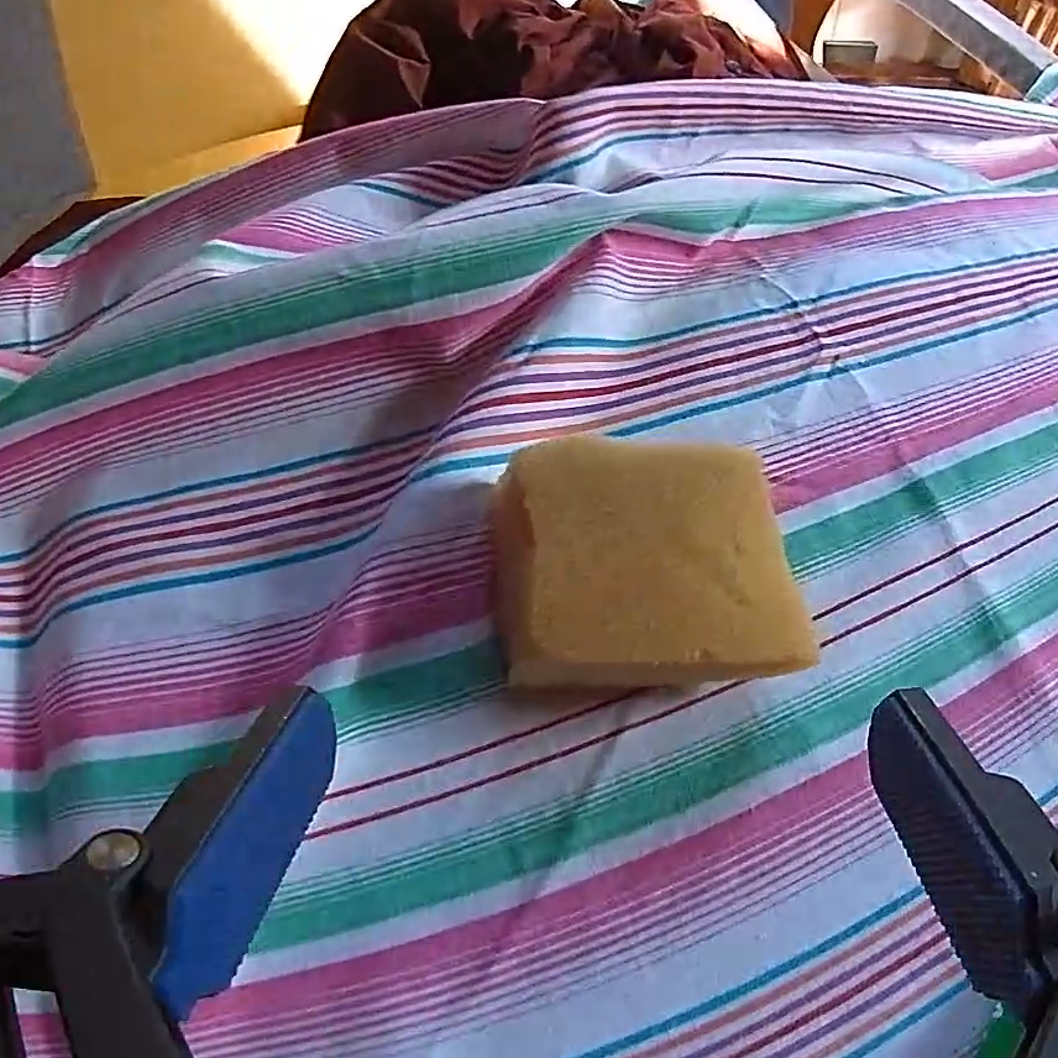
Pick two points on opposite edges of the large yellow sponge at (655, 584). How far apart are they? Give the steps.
Real span ≈ 5.5 cm
Edges: (650, 443), (659, 684)
Span in pixels = √((659 - 650)² + (684 - 443)²) = 241 px
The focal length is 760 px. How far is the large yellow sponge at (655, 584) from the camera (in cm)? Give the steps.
Distance = focal length · real span / span in pixels = 760 · 5.5 / 241 = 17.3 cm
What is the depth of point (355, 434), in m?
0.213
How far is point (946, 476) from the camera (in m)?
0.223
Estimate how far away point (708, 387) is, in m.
0.235
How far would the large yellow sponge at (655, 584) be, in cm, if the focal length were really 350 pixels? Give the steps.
Distance = focal length · real span / span in pixels = 350 · 5.5 / 241 = 8.0 cm
